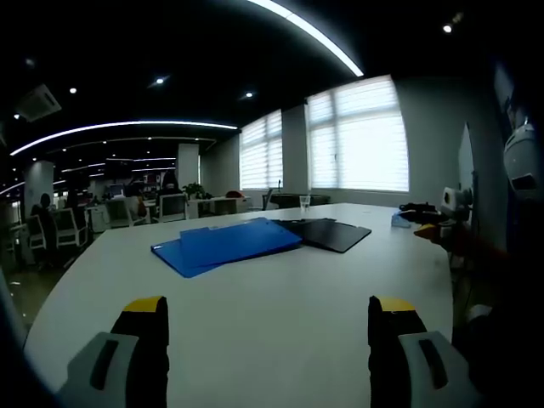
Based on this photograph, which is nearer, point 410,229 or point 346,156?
point 410,229

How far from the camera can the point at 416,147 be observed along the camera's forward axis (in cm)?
162.9

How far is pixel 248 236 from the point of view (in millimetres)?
545

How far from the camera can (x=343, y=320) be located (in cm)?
20.2

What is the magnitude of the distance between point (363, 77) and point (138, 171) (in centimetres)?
765.1

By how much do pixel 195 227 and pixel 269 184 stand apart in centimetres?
374.8

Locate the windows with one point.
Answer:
[361, 136]

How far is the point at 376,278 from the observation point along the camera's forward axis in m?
0.303

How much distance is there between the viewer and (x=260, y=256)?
46.2 centimetres

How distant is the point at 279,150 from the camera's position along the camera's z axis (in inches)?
159.01

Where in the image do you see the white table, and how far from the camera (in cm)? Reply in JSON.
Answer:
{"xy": [280, 340], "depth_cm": 17.9}

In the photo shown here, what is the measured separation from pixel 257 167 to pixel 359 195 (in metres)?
3.135

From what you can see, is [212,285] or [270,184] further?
[270,184]

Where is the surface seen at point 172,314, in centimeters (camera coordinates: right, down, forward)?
(-14.9, 15.0, 20.9)

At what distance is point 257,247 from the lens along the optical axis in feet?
1.569

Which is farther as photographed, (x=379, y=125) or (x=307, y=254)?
(x=379, y=125)

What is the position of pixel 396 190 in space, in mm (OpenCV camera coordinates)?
(1715, -334, 2008)

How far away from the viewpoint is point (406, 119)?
5.377 ft

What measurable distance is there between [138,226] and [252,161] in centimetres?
456.5
